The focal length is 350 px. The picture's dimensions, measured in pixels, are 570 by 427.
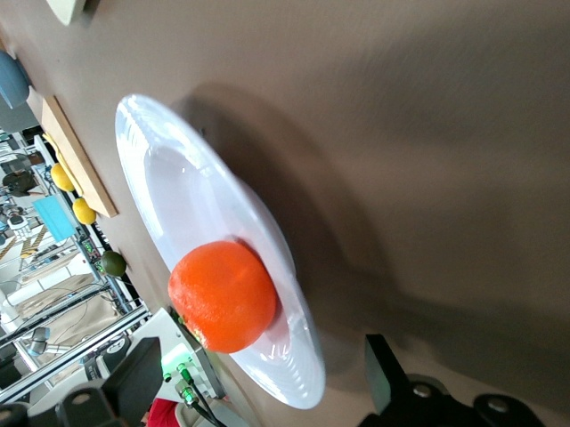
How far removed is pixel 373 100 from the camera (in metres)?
0.111

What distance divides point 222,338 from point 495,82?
18.6 centimetres

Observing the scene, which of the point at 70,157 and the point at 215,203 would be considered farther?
the point at 70,157

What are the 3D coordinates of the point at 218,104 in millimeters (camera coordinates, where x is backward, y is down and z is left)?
(-186, -60, 37)

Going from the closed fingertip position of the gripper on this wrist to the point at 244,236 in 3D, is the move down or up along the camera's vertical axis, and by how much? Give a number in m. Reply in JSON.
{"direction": "up", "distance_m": 0.046}

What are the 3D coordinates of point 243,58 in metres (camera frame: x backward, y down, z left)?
(-0.151, -0.069, 0.019)

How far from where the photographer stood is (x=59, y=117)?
2.044ft

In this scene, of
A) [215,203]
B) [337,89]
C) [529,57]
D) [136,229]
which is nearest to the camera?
[529,57]

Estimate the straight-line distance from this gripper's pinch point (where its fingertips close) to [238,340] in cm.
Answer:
5.1

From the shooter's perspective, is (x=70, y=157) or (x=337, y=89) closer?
(x=337, y=89)

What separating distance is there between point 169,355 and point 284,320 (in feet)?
1.801

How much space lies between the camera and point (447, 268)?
120 millimetres

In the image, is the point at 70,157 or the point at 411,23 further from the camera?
the point at 70,157

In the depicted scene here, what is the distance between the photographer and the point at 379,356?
0.420 ft

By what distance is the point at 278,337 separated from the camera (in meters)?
0.229

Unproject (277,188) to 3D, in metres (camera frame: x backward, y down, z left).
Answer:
(-0.181, -0.014, 0.005)

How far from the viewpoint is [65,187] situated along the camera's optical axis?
0.988 m

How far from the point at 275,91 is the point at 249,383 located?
1.470 ft

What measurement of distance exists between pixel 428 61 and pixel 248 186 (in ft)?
0.419

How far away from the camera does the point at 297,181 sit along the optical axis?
16.4cm

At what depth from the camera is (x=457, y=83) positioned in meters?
0.089

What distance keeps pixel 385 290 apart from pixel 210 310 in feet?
0.334

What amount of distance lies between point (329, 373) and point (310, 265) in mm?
100

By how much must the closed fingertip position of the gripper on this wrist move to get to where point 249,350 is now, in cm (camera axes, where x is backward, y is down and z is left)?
(-10.3, 4.5, 1.8)

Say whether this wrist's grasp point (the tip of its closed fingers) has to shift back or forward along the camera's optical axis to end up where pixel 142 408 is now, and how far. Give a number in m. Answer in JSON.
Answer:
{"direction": "back", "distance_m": 0.037}

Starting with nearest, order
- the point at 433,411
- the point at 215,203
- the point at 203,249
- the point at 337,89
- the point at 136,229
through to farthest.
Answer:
the point at 433,411, the point at 337,89, the point at 203,249, the point at 215,203, the point at 136,229

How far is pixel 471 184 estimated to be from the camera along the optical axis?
99mm
